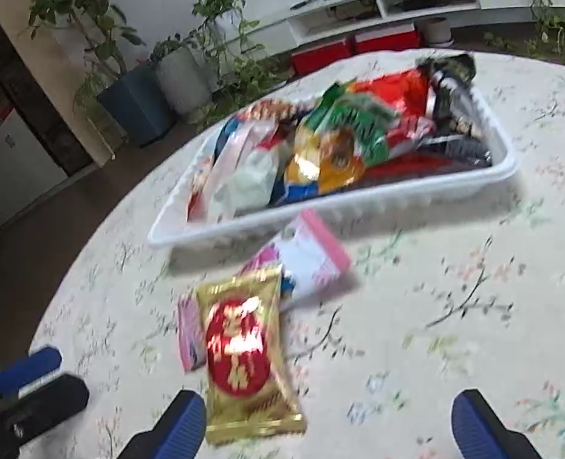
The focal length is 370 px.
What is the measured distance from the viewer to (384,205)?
0.221 m

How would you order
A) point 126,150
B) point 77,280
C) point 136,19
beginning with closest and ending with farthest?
point 77,280, point 136,19, point 126,150

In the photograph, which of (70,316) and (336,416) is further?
(70,316)

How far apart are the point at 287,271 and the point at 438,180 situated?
0.094 m

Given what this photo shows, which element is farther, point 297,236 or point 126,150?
point 126,150

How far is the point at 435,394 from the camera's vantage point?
13.4 cm

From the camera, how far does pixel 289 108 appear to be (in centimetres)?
31.4

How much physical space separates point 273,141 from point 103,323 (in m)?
0.201

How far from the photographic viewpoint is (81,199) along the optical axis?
2501mm

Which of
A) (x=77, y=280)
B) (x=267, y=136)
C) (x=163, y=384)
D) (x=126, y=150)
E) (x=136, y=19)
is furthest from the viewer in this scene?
(x=126, y=150)

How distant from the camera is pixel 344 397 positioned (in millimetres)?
151

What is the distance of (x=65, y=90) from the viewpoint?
2453 millimetres

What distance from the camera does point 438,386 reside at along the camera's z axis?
0.445 ft

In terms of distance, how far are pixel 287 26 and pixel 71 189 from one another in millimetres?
2234

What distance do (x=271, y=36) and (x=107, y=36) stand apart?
3.768 feet

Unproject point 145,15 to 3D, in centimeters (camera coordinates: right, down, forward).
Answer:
(-100.5, -156.3, 222.6)

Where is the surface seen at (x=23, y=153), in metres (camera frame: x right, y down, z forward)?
(-2.480, -0.843, 2.903)

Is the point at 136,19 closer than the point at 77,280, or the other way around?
the point at 77,280

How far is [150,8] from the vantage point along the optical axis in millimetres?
2183

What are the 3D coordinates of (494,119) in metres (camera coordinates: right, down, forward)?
(0.136, -0.079, 0.212)

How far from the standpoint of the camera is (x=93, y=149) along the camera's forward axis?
272.7 cm

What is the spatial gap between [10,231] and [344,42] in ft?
12.756

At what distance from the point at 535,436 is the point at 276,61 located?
2.264m
